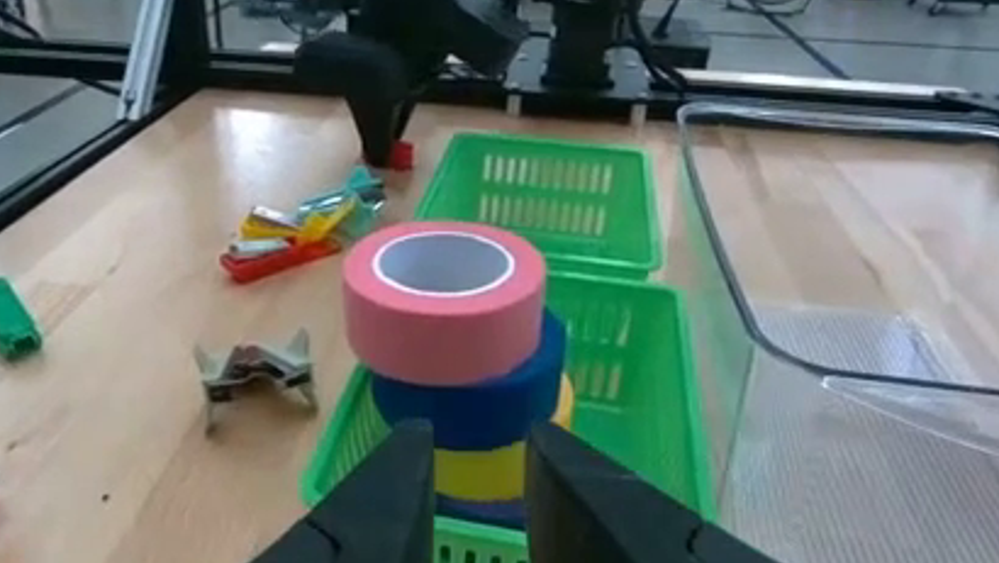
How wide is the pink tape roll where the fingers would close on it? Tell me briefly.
Just about 56 mm.
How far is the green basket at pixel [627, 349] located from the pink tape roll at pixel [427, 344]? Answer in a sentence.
That's roughly 143 mm.
